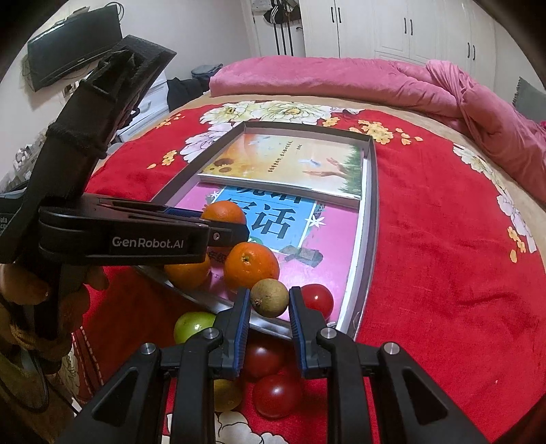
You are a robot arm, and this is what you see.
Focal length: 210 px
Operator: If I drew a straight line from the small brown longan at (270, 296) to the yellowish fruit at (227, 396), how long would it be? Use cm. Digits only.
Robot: 7.8
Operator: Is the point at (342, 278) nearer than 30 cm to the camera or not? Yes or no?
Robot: Yes
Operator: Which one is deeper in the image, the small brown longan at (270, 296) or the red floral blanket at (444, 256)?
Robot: red floral blanket
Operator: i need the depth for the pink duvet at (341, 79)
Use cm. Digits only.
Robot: 48.5
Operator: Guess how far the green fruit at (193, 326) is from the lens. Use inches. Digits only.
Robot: 4.5
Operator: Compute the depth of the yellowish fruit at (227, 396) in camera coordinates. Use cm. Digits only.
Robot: 10.7
